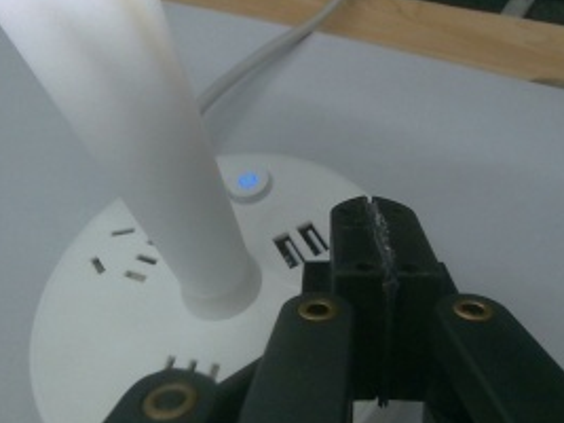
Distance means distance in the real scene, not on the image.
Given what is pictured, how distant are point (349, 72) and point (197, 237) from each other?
173 mm

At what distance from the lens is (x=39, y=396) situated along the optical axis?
127 millimetres

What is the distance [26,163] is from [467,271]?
21.1 cm

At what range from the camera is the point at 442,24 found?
307 mm

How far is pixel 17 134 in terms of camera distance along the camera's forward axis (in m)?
0.251

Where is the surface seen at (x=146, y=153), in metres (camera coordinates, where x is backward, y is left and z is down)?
(-0.085, 0.024, -0.011)

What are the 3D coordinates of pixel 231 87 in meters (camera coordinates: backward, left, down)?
(-0.253, 0.027, -0.067)

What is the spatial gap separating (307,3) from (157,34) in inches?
12.03

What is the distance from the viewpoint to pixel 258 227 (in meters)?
0.152

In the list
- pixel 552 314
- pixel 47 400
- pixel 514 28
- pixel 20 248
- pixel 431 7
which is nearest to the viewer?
pixel 47 400

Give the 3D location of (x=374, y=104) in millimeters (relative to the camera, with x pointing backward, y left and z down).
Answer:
(-230, -48, -54)

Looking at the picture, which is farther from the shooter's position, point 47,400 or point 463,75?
point 463,75

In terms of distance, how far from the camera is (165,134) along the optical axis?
0.084 metres

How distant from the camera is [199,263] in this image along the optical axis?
4.53 inches

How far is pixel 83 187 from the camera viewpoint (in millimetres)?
219

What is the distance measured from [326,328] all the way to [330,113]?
176mm

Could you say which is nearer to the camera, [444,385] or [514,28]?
[444,385]

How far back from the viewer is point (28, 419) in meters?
0.153

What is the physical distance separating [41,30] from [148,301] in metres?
0.090

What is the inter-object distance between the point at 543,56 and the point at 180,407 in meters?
0.303

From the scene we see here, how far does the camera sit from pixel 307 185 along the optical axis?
16.1 cm

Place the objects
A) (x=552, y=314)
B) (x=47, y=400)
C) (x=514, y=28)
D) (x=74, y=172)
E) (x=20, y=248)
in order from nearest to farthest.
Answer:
1. (x=47, y=400)
2. (x=552, y=314)
3. (x=20, y=248)
4. (x=74, y=172)
5. (x=514, y=28)

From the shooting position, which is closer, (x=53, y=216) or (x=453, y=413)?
(x=453, y=413)
